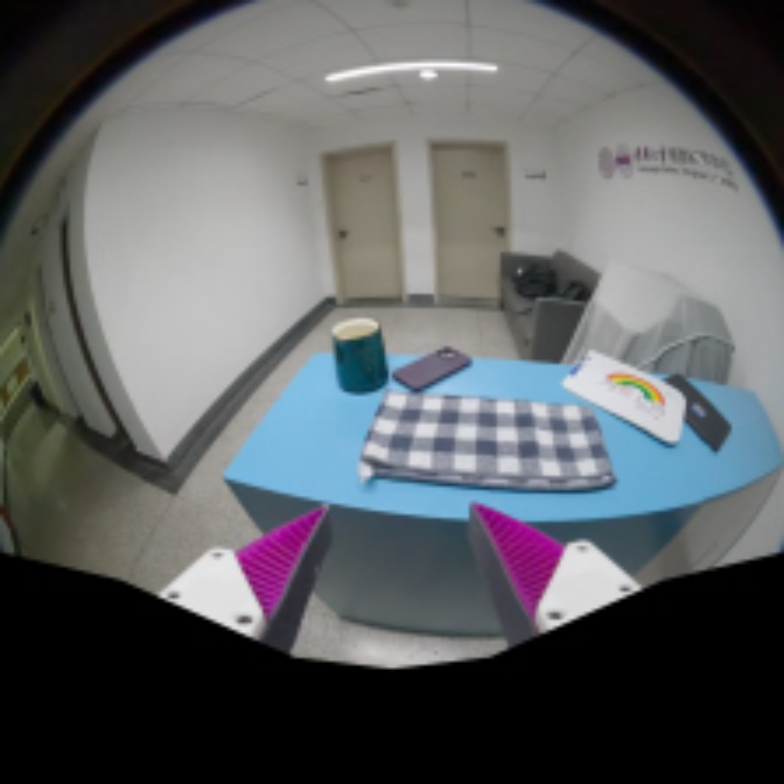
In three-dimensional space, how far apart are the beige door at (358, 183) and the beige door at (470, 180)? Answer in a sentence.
The real-world distance between the beige door at (358, 183) and the beige door at (470, 180) is approximately 1397 mm.
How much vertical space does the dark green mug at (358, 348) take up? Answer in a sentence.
The dark green mug at (358, 348) stands 120 mm high.
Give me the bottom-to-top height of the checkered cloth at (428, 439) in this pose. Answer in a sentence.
The checkered cloth at (428, 439) rises 22 mm from the work surface.
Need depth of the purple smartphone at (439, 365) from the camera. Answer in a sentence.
The depth of the purple smartphone at (439, 365) is 628 mm.
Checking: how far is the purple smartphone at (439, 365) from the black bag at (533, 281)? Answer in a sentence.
In the real scene, the purple smartphone at (439, 365) and the black bag at (533, 281) are separated by 2416 mm, point to point.
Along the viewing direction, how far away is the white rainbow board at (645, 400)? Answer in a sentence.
Looking through the camera, the white rainbow board at (645, 400) is about 467 mm away.
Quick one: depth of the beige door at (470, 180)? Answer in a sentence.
Seen from the camera, the beige door at (470, 180) lies at a depth of 2943 mm.
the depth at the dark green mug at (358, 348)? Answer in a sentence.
The dark green mug at (358, 348) has a depth from the camera of 537 mm.
